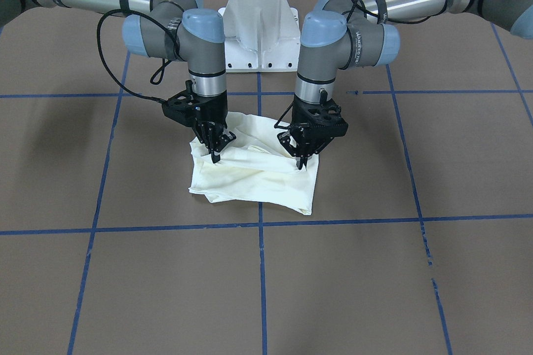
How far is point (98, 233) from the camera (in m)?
0.81
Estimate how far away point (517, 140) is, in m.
0.97
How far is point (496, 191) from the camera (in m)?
0.90
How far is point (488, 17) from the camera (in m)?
0.78
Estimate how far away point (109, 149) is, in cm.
89.3
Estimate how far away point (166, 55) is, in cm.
66.5
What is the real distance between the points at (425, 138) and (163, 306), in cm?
80.3
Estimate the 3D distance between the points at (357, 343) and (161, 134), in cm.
71.2
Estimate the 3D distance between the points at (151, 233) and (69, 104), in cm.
46.3
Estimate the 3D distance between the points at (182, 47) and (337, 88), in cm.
51.3
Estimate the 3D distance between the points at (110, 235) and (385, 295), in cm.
65.5
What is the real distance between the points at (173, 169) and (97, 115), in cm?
27.8
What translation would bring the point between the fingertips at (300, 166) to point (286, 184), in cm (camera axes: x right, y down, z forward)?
-3.4, 4.1, 3.7
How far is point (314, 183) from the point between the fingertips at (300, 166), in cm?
9.1
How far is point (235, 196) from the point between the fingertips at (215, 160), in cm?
10.3
